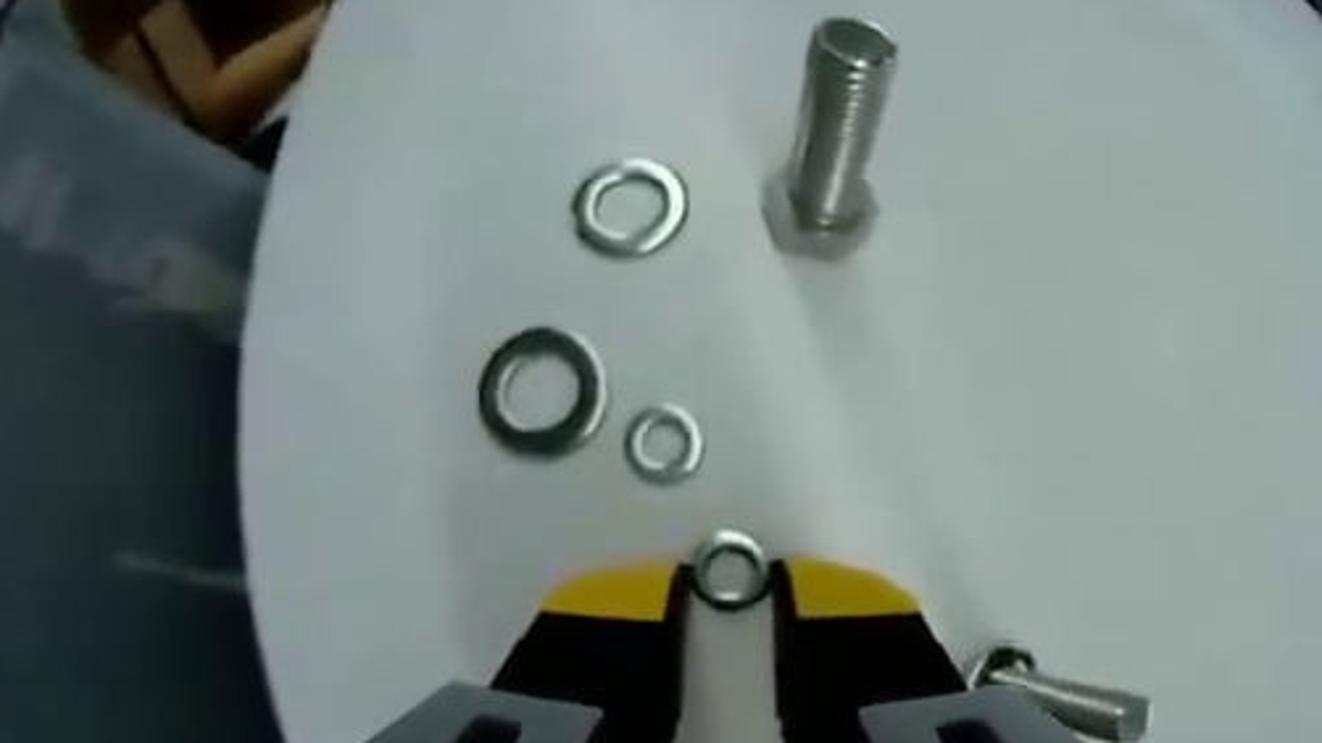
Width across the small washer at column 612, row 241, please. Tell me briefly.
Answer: Best guess: 3.5 cm.
